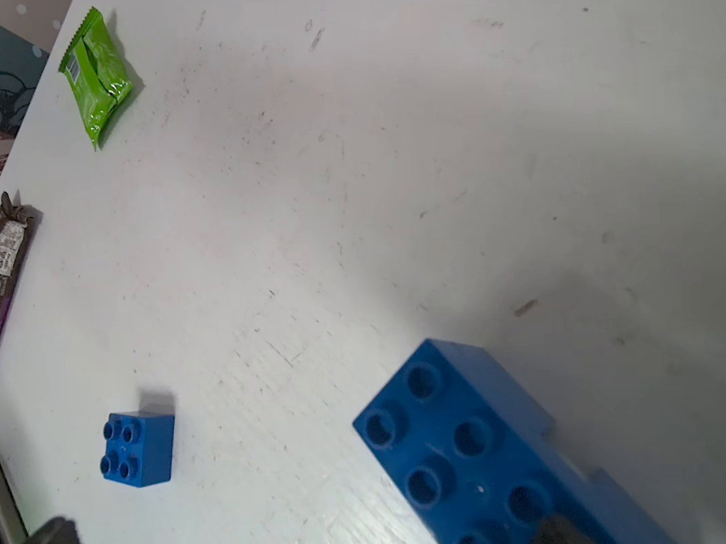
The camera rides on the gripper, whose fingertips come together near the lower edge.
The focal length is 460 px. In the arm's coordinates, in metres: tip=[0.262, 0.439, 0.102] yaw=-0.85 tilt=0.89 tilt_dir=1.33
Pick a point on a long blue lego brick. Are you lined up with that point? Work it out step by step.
Long blue lego brick: at (492, 477)
Where the gripper would land if lowered straight down: (450, 481)
Error right in the image ≈ 0.029 m
Error up in the image ≈ 0.010 m
Image right, in the arm's axes = (cos(yaw), sin(yaw)) = (cos(-0.85), sin(-0.85)) = (0.660, -0.751)
Image up, in the arm's axes = (-sin(yaw), cos(yaw)) = (0.751, 0.660)
Move = error right · image right + error up · image up = 0.029 · (0.660, -0.751) + 0.010 · (0.751, 0.660) = (0.027, -0.015) m
Goal = tip + move = (0.262, 0.439) + (0.027, -0.015) = (0.289, 0.424) m
Distance to move = √(0.027² + (-0.015)²) = 0.031 m
Lined up (within 0.02 m)? 0.031 ≥ 0.02, so no
